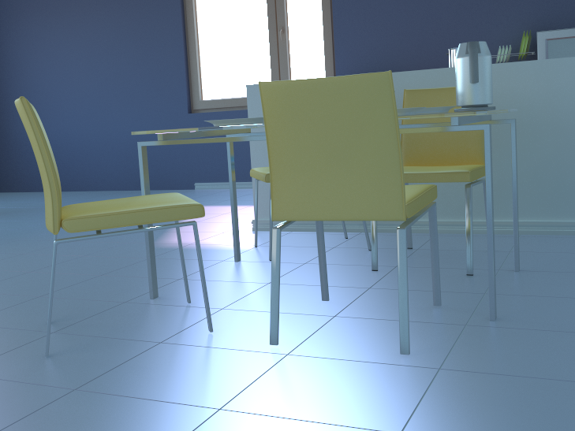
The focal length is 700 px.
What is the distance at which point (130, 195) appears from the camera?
6.41m

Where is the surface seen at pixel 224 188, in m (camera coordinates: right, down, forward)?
(-0.58, -0.25, 6.42)

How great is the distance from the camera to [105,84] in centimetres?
680

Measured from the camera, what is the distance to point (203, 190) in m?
6.45

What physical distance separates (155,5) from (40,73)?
1.55 m

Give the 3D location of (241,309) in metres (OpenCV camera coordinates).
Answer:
(-0.15, 0.30, 2.26)

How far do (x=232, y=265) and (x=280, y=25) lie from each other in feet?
11.8

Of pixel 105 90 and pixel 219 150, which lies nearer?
pixel 219 150

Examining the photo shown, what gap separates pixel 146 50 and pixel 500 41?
3223mm

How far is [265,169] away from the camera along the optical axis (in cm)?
321

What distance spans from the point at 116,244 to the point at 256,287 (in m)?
1.39

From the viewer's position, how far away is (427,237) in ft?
11.0

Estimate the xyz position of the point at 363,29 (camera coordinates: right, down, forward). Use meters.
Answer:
(0.62, -1.52, 5.69)

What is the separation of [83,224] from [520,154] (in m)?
2.15

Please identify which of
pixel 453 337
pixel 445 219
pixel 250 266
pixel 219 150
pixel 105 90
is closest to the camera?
pixel 453 337

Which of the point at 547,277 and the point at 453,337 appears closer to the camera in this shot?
the point at 453,337

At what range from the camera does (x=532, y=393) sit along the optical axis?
148 centimetres

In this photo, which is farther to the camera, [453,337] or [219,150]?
[219,150]

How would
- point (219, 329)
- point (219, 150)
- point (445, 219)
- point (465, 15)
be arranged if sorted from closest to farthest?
point (219, 329)
point (445, 219)
point (465, 15)
point (219, 150)

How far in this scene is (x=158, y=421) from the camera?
56.8 inches

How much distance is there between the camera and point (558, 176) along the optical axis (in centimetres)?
320

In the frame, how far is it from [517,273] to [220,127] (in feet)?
3.92

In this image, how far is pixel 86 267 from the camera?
311cm
